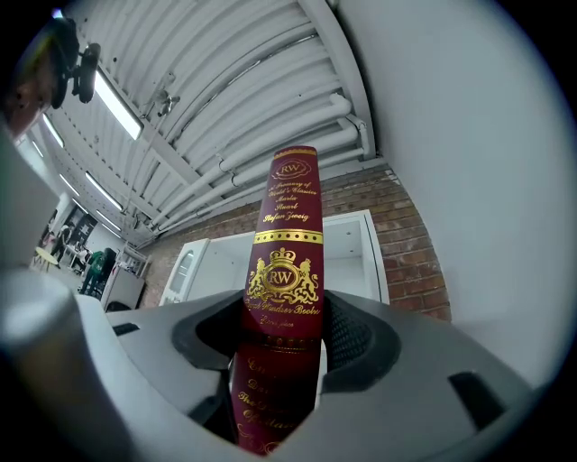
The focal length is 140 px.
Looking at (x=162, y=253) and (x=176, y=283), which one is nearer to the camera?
(x=176, y=283)

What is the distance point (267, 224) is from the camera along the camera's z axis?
0.300ft

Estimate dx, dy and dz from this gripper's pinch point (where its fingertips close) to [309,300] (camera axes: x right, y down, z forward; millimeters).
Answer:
(21, -9, -34)

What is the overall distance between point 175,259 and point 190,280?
4.945ft

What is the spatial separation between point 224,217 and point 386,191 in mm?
1510

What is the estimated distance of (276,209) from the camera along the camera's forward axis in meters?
0.09

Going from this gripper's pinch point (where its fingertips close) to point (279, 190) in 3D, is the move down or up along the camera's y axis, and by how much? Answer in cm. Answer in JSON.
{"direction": "up", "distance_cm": 8.0}

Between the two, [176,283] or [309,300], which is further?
[176,283]

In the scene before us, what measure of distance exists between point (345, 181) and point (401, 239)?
548mm

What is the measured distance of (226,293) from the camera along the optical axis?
0.08 meters

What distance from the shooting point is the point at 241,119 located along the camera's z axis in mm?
1005

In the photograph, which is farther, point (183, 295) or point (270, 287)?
point (183, 295)

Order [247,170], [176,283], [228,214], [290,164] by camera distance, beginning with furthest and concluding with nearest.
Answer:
[228,214]
[247,170]
[176,283]
[290,164]

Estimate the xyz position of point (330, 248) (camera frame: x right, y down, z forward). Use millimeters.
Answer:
(163, 82, 483)

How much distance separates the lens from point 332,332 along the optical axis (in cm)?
6.8

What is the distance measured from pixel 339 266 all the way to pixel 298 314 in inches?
20.42

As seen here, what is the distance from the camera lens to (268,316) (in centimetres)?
7.0

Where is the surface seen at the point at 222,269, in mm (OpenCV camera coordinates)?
(-350, 236, 684)

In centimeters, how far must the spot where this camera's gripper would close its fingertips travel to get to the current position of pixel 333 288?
46.7

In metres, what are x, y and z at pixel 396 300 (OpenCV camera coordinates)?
(0.414, 0.281, 0.390)

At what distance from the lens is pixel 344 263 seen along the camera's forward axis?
1.723 feet

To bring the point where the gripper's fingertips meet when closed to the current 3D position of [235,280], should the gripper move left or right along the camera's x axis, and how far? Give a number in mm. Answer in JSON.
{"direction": "left", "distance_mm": 288}

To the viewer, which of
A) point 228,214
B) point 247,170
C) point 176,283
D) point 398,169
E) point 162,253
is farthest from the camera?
point 162,253

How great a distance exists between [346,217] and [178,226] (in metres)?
3.01

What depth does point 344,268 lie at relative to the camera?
0.51 metres

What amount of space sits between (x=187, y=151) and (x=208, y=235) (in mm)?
1041

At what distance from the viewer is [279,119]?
1001 millimetres
